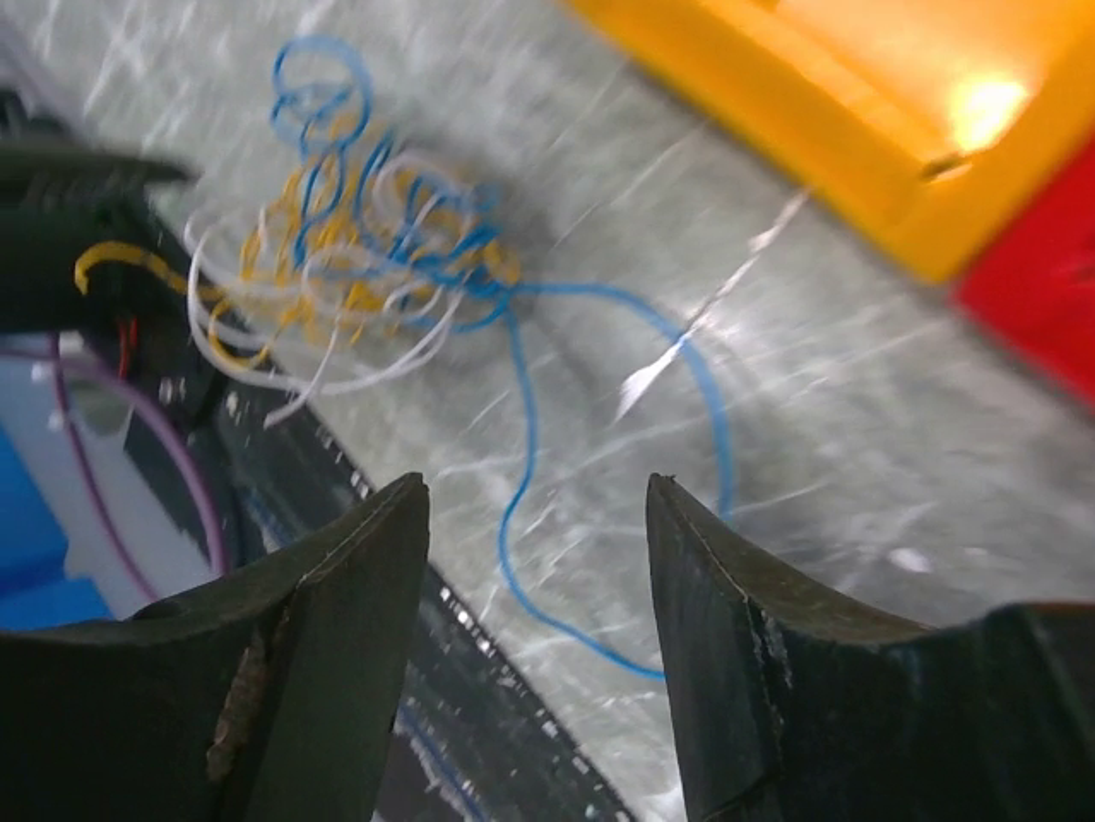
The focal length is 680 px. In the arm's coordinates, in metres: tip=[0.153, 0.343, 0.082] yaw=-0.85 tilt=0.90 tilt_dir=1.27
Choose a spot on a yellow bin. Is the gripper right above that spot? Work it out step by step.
Yellow bin: at (799, 69)
Going straight down, the gripper lands at: (668, 441)
Gap right in the picture ≈ 0.046 m
Gap up in the picture ≈ 0.086 m
Picture right, in the arm's axes = (cos(yaw), sin(yaw)) = (cos(-0.85), sin(-0.85)) = (0.660, -0.751)
Picture up, in the arm's axes = (-sin(yaw), cos(yaw)) = (0.751, 0.660)
Move = gap right · picture right + gap up · picture up = 0.046 · (0.660, -0.751) + 0.086 · (0.751, 0.660) = (0.095, 0.022) m
Goal = tip + move = (0.153, 0.343) + (0.095, 0.022) = (0.248, 0.365) m
Length of the move = √(0.095² + 0.022²) = 0.098 m
Lined up (within 0.02 m)? 0.098 ≥ 0.02, so no
